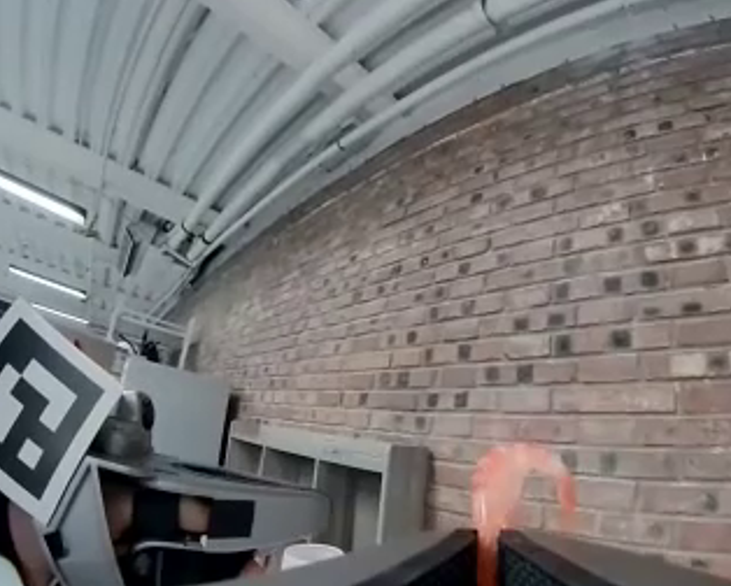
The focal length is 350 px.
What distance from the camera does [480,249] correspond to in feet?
2.90

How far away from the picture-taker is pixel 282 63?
5.425 feet

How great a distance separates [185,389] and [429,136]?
4.774ft

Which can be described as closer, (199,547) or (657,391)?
(199,547)

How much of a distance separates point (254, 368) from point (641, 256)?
1622 mm

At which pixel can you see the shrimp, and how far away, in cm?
[517, 480], 10.6 cm

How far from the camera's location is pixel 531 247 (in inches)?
30.06

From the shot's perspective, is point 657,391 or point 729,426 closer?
point 729,426

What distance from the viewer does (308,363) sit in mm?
1327

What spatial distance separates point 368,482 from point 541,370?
1.752 ft

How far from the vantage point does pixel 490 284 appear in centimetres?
81.4

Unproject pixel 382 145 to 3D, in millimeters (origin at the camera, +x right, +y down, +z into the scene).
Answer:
(54, -651, 1570)

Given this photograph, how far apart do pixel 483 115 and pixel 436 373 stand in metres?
0.90

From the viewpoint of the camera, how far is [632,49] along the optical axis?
2.531ft

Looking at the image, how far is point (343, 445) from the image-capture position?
0.88 m

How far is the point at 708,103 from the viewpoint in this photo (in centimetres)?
53.6

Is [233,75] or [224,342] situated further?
[224,342]

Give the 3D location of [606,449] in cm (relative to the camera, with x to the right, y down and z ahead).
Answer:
(40.1, 26.5, 46.3)
